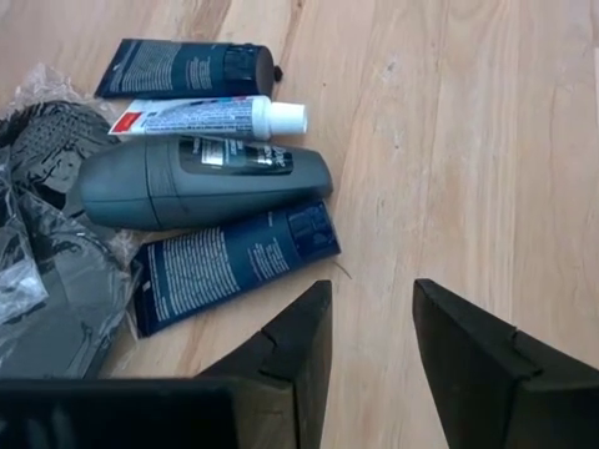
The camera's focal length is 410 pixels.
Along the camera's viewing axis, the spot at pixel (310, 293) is 0.094 meters out.
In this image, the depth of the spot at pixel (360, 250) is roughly 0.201 meters.
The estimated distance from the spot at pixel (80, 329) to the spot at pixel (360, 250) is 0.129 meters.
